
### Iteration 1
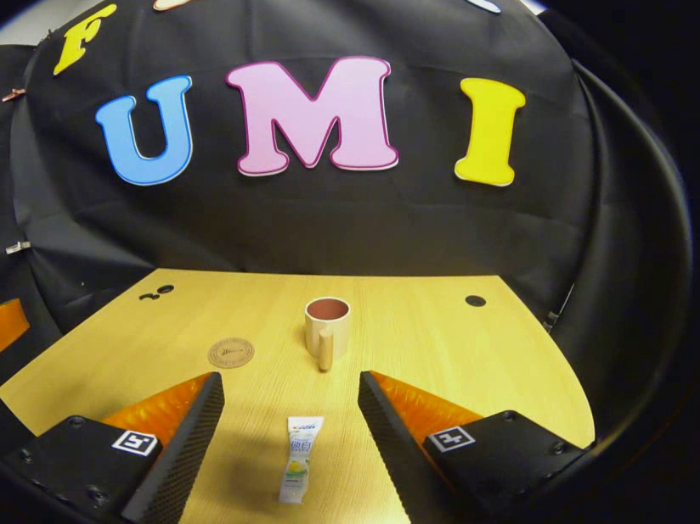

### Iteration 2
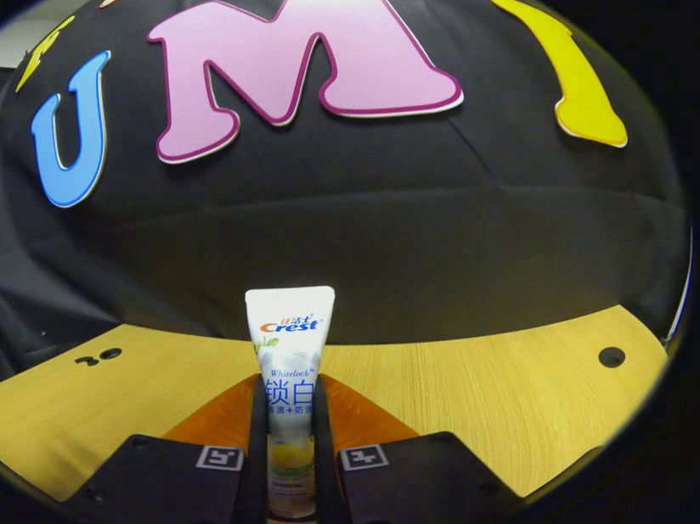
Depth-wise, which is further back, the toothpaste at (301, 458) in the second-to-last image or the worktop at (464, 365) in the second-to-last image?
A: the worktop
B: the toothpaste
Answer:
A: the worktop
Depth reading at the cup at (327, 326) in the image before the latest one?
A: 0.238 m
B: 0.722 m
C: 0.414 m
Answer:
C: 0.414 m
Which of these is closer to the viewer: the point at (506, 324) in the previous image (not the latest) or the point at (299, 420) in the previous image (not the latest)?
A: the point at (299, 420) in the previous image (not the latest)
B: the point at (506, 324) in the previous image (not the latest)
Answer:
A: the point at (299, 420) in the previous image (not the latest)
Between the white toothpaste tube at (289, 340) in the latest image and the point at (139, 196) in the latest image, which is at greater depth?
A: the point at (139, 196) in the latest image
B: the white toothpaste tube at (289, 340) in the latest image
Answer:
A: the point at (139, 196) in the latest image
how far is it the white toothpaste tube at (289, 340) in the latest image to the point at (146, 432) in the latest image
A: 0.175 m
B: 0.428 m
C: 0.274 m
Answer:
C: 0.274 m
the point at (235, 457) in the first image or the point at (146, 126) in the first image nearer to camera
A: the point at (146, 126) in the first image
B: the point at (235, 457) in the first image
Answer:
B: the point at (235, 457) in the first image
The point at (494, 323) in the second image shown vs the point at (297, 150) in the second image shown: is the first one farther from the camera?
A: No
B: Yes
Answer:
B: Yes
